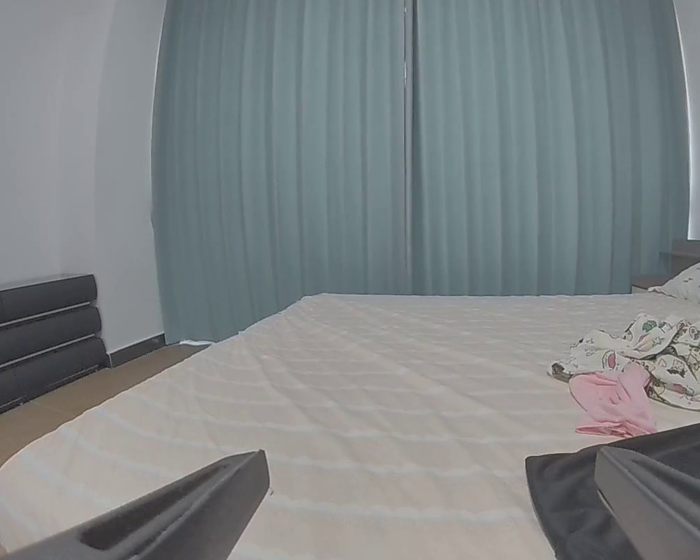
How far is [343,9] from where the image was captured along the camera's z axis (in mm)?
1837

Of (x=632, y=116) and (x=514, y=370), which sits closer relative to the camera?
(x=514, y=370)

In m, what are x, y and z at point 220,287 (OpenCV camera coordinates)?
(-0.807, 0.044, 2.259)

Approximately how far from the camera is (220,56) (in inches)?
81.34

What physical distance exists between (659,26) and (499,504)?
257.5cm

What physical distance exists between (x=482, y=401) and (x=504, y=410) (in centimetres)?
4.9

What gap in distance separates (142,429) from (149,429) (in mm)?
12

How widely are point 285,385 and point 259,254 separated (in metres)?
1.56

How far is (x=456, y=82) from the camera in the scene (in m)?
1.73

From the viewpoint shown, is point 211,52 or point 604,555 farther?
point 211,52

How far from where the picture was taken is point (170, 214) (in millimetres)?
2285

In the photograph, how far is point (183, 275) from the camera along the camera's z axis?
7.623 ft

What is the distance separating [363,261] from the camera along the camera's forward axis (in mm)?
1985

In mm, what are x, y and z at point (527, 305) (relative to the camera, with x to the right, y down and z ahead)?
(683, 100, 1286)

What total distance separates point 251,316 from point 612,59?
2607mm

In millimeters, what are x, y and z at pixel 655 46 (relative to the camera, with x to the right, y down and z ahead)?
(1679, -1387, 1373)

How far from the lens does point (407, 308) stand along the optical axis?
1336 millimetres

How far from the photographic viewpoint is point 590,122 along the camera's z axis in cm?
156.8

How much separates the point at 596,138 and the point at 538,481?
6.325 ft

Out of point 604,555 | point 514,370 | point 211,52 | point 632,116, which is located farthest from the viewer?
point 211,52

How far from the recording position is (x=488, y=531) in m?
0.30

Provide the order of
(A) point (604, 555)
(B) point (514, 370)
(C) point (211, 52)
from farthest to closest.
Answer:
(C) point (211, 52) → (B) point (514, 370) → (A) point (604, 555)

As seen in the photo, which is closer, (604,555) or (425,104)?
(604,555)
